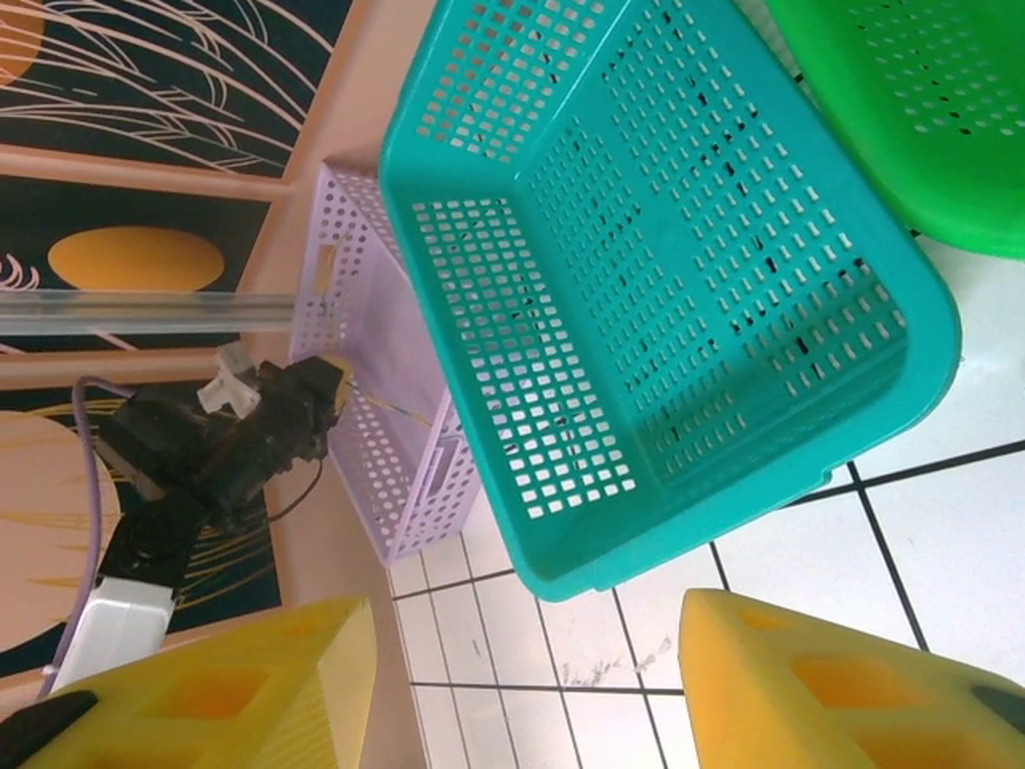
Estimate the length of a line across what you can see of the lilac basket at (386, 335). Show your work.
Physical size ≈ 37.3 cm
Edge pixels: (312, 210), (429, 544)
Size in the image = √((429 − 312)² + (544 − 210)²) = 354 px
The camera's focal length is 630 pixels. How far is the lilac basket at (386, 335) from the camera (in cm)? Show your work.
Depth = focal length × physical size ÷ size in the image = 630 × 37.3 ÷ 354 = 66.4 cm
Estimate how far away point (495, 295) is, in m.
0.450
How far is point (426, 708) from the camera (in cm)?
72.4
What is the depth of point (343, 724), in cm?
8.0
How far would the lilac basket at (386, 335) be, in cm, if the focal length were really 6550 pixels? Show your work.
Depth = focal length × physical size ÷ size in the image = 6550 × 37.3 ÷ 354 = 690.2 cm
